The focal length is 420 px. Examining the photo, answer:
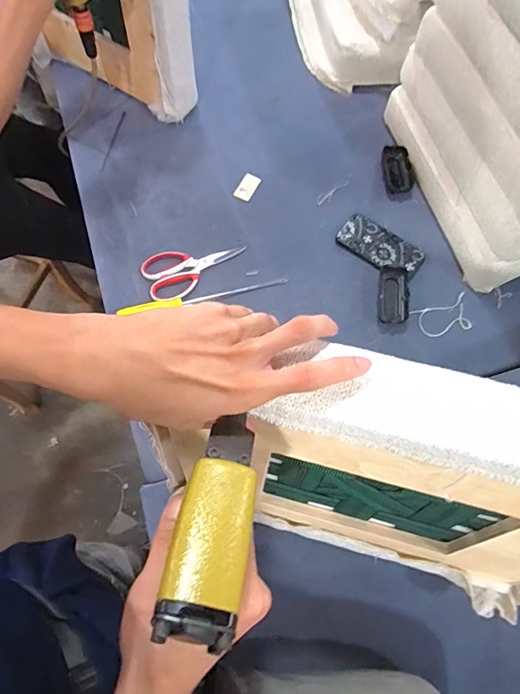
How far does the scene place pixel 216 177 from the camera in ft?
2.873

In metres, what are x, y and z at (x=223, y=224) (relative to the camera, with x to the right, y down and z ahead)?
(-0.072, -0.239, 0.832)

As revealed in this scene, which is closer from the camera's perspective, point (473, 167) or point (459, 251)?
point (473, 167)

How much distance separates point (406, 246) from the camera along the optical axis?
32.14 inches

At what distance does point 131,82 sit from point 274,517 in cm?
92.9

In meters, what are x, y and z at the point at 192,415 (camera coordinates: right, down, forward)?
(-0.044, 0.044, 0.276)

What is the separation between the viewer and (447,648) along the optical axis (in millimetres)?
620

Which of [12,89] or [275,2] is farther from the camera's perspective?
[275,2]

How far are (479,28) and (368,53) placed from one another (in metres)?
0.347

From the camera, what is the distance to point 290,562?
2.057 feet

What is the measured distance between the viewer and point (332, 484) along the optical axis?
0.463m

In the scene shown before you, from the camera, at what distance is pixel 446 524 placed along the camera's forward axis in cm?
47.0

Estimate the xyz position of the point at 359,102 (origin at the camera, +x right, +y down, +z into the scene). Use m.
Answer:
(0.230, -0.565, 0.980)

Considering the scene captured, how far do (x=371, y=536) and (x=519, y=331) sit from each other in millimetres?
478

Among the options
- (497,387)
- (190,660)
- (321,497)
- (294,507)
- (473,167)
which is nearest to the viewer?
(190,660)

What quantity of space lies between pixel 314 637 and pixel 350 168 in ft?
2.750

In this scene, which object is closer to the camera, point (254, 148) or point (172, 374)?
point (172, 374)

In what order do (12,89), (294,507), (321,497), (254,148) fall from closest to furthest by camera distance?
(321,497) → (294,507) → (12,89) → (254,148)

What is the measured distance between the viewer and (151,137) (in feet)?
3.009

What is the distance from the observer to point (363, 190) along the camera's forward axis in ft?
2.849

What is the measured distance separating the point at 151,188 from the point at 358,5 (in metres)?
0.633

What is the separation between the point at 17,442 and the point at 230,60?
1.309m

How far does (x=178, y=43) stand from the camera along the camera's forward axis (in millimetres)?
784
